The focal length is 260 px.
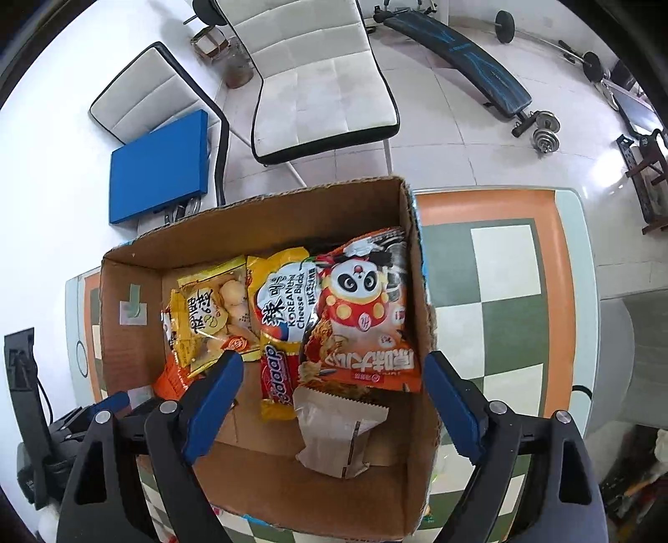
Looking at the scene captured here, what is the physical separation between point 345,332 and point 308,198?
0.09m

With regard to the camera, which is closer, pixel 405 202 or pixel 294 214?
pixel 405 202

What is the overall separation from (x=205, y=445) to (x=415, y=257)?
0.14 meters

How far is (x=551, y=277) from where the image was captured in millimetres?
196

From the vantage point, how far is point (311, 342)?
0.20m

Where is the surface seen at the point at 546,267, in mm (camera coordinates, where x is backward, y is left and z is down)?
(-198, -223, -16)

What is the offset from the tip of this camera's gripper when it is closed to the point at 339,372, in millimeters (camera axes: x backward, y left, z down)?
(-50, -5, 28)

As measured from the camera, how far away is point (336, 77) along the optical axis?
1.999ft

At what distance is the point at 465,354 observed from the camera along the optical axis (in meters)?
0.22

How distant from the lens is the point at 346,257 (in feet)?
0.59

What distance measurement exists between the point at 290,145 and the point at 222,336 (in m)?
0.58

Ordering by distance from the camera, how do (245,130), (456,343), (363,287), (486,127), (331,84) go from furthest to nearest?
1. (245,130)
2. (486,127)
3. (331,84)
4. (456,343)
5. (363,287)

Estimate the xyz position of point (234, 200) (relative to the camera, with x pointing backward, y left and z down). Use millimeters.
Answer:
(-1095, 447, -383)

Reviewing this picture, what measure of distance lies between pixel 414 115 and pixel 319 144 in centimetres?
66.9

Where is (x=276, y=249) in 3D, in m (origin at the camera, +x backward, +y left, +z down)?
(-0.241, 0.053, -0.033)

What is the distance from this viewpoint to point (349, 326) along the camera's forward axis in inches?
6.72

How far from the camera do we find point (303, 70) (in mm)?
643

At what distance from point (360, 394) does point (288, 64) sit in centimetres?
95.5

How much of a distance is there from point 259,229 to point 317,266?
55 mm

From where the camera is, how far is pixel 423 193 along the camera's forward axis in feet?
0.78

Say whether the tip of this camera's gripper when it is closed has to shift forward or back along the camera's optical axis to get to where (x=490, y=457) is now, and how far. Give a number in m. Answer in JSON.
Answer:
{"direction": "back", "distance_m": 0.081}

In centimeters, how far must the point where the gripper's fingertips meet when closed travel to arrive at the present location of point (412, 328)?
6.1

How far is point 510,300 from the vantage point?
0.684 ft

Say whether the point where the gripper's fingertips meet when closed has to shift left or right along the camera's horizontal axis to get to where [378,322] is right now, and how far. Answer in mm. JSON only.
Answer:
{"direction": "right", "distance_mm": 30}

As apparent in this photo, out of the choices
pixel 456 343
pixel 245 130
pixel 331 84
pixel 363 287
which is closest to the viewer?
pixel 363 287

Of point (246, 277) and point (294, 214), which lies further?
point (246, 277)

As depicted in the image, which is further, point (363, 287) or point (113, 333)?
point (113, 333)
